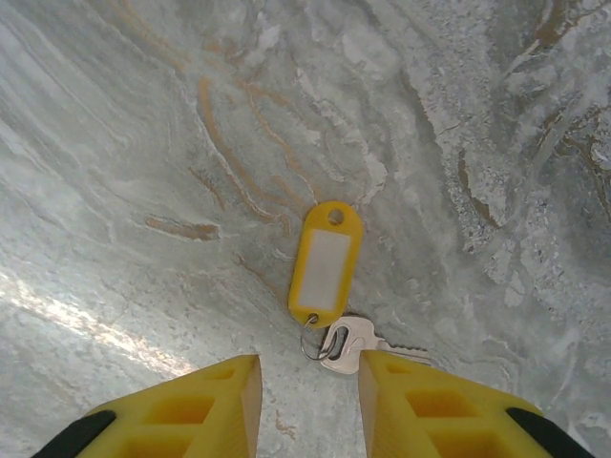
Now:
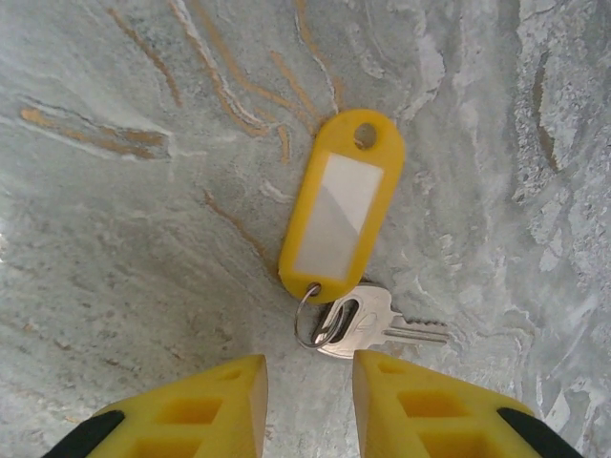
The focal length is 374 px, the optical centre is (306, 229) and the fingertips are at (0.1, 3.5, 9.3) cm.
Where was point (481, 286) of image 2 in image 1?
[453, 319]
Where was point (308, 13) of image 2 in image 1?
[293, 153]
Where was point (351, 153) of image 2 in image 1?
[327, 227]
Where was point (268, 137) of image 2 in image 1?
[275, 223]
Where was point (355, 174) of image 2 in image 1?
[332, 240]
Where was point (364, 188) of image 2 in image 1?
[339, 249]
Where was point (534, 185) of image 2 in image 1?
[480, 239]
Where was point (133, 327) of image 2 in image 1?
[198, 343]
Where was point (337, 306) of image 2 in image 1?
[332, 331]
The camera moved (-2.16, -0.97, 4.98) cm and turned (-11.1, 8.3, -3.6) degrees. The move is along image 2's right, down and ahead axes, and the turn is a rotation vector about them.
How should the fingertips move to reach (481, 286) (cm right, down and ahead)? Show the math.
Match in image 1: (453, 319)
Lens distortion: small
Corrected for the turn = (453, 319) rotated by (11.1, -8.3, 3.6) degrees = (387, 249)
Disparity in x = 387 - 481 = -94 px
Pixels from centre = 387 - 306 = 81 px
Depth = (focal length * move right - pixels from centre * move ahead) / disparity = (374 * (-2.16) - 81 * 4.98) / (-94) = (-807.84 - 403.38) / (-94) = -1211.22 / (-94) = 12.9 cm
Right of the camera = (x - centre x) * depth / focal length = (481 - 306) * 12.9 / 374 = 6.0 cm
Down from the camera = (y - centre y) * depth / focal length = (286 - 229) * 12.9 / 374 = 2.0 cm
From the fingertips = (right, down, depth) - fingertips = (6.0, 2.0, 12.9) - (0.1, 3.5, 9.3) = (5.9, -1.5, 3.6) cm
If I closed now, would that point be between the fingertips? no
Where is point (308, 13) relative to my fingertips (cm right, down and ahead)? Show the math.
Match in image 1: (293, 153)
Lens distortion: small
Corrected for the turn = (293, 153) rotated by (11.1, -8.3, 3.6) degrees = (243, 69)
Disparity in x = 243 - 308 = -65 px
Pixels from centre = 243 - 306 = -63 px
Depth = (focal length * move right - pixels from centre * move ahead) / disparity = (374 * (-2.16) - (-63) * 4.98) / (-65) = (-807.84 - (-313.74)) / (-65) = -494.1 / (-65) = 7.6 cm
Right of the camera = (x - centre x) * depth / focal length = (308 - 306) * 7.6 / 374 = 0.0 cm
Down from the camera = (y - centre y) * depth / focal length = (13 - 229) * 7.6 / 374 = -4.4 cm
From the fingertips = (right, down, depth) - fingertips = (0.0, -4.4, 7.6) - (0.1, 3.5, 9.3) = (-0.1, -7.9, -1.7) cm
If I closed now, would that point be between the fingertips? no
